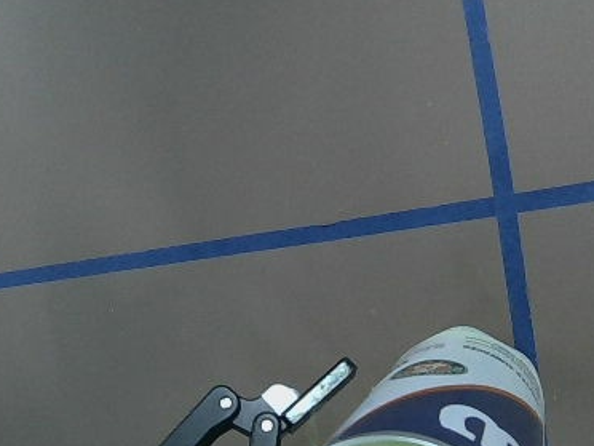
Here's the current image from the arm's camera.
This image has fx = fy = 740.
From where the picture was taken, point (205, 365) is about 17.0 in away.
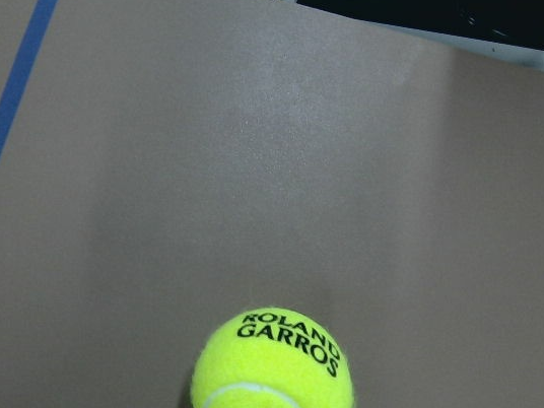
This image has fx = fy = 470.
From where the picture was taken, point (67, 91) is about 9.9 in away.
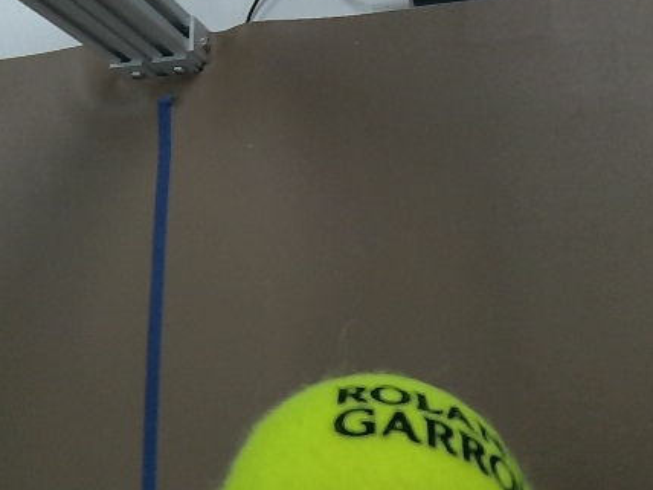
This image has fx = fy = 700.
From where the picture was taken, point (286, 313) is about 17.5 in away.
